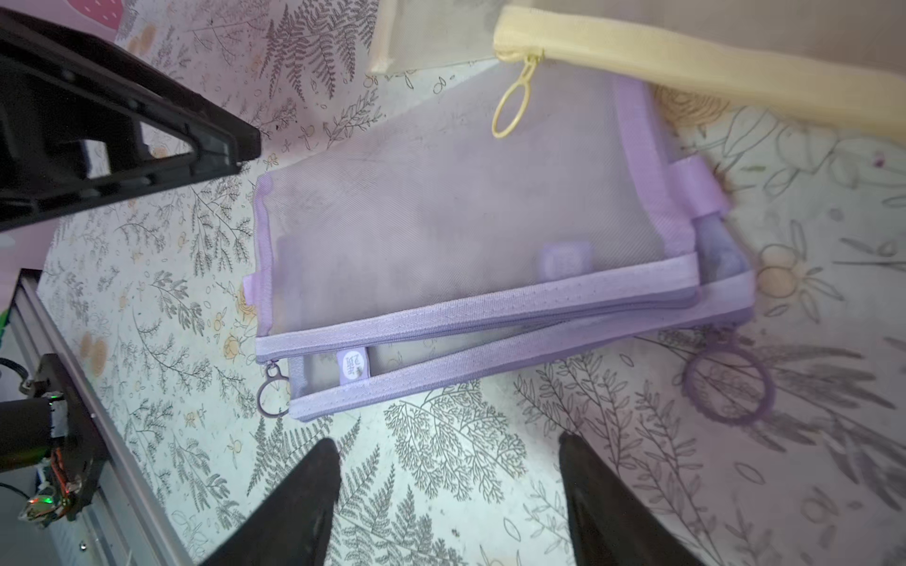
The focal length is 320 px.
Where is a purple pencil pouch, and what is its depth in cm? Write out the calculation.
Position in the image: (465, 229)
Edge pixels: (244, 279), (710, 171)
Size in pixels = sqrt((710 - 244)^2 + (279 - 171)^2) = 478 px
Actual size ≈ 27.5 cm
Distance from the camera = focal length * actual size / size in pixels = 320 * 27.5 / 478 = 18.4 cm
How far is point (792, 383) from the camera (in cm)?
10.7
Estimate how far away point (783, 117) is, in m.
0.12
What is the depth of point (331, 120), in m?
0.22
